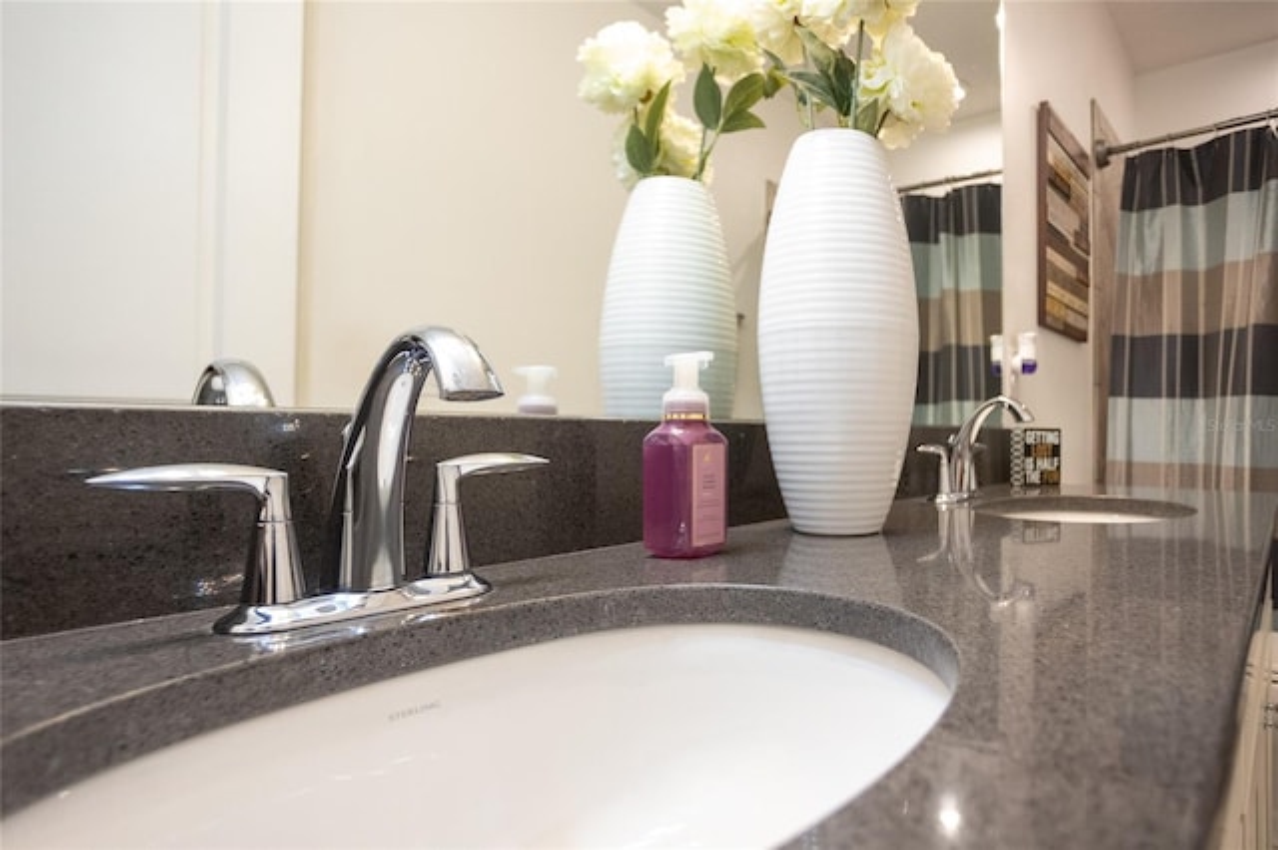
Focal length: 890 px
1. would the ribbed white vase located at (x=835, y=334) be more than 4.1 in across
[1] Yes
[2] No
1
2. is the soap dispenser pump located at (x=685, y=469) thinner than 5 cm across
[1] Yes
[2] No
2
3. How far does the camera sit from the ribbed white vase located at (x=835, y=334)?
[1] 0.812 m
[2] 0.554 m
1
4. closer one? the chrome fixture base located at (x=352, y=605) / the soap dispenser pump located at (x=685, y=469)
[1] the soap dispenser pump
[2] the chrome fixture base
2
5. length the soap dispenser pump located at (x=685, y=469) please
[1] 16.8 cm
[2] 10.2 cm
1
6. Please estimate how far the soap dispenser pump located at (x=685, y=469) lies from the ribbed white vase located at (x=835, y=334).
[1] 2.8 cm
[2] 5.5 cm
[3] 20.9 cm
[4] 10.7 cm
3
